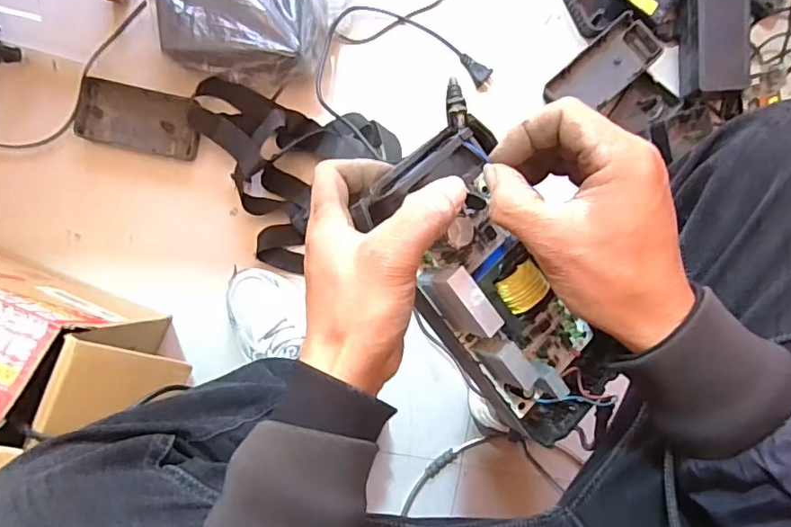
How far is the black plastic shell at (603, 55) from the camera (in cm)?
78.0
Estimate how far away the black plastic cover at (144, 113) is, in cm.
72.0
